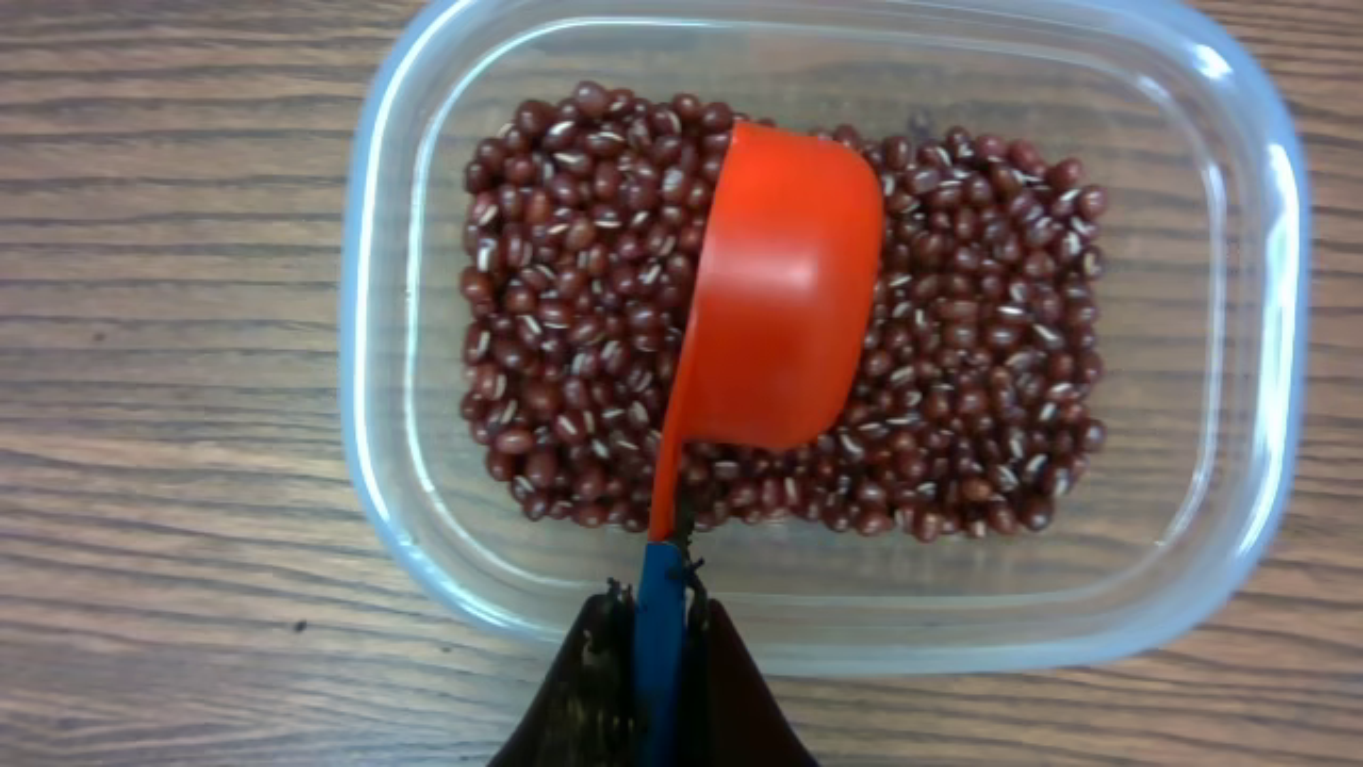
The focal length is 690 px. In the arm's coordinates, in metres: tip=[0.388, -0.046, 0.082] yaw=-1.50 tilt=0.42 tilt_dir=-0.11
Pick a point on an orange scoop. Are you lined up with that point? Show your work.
Orange scoop: pixel (797, 224)
Going straight down, the gripper lands at: (674, 634)
Error right in the image ≈ 0.021 m
Error up in the image ≈ 0.061 m
Image right, in the arm's axes = (cos(yaw), sin(yaw)) = (cos(-1.50), sin(-1.50)) = (0.071, -0.997)
Image up, in the arm's axes = (-sin(yaw), cos(yaw)) = (0.997, 0.071)
Move = error right · image right + error up · image up = 0.021 · (0.071, -0.997) + 0.061 · (0.997, 0.071) = (0.062, -0.017) m
Goal = tip + move = (0.388, -0.046) + (0.062, -0.017) = (0.450, -0.063) m
Distance to move = √(0.062² + (-0.017)²) = 0.064 m
Lined up (within 0.02 m)? 0.064 ≥ 0.02, so no
